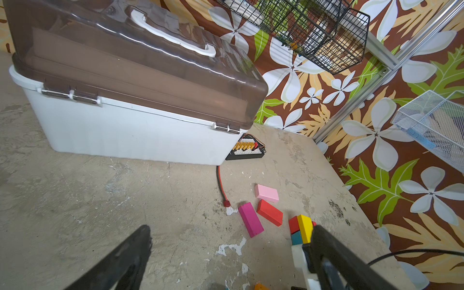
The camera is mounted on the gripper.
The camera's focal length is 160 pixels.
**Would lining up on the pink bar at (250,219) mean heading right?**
yes

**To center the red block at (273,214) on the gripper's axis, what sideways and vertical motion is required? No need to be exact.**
To line the gripper up with the red block at (273,214) in its own frame, it should move 10cm right and 22cm down.

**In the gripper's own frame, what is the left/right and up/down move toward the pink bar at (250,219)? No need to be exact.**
Aligning the claw with the pink bar at (250,219) in the gripper's frame takes 4cm right and 20cm down.

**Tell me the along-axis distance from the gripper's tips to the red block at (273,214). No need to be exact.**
The fingertips would draw level with the red block at (273,214) after a forward move of 20cm.

